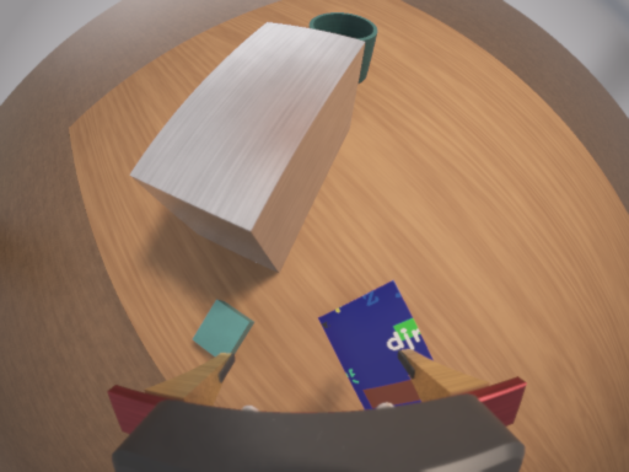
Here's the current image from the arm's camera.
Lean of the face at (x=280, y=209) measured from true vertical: 0 degrees
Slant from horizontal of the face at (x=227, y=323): 0 degrees
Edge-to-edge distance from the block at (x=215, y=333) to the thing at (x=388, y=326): 2 in
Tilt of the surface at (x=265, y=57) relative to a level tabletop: 0 degrees
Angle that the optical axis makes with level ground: 72 degrees
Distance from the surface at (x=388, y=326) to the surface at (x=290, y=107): 5 in
